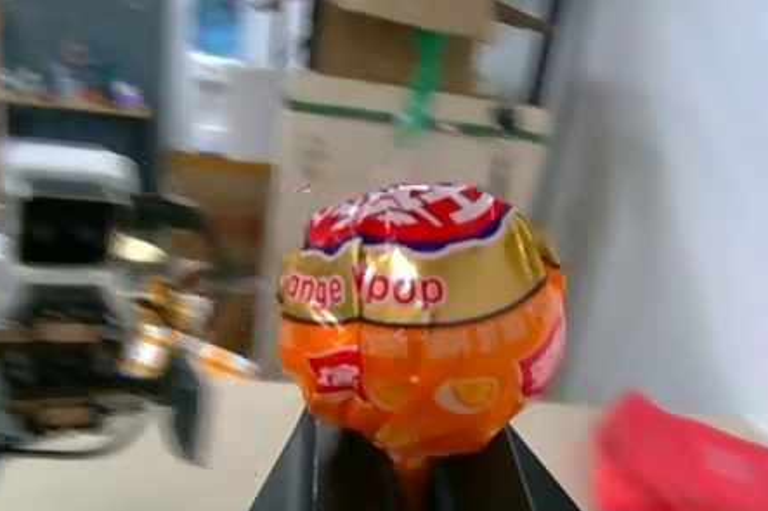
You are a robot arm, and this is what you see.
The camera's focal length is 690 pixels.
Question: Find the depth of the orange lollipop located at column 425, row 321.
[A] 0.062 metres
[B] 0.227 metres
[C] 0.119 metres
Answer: A

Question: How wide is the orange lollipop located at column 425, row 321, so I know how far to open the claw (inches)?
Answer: 1.1 inches

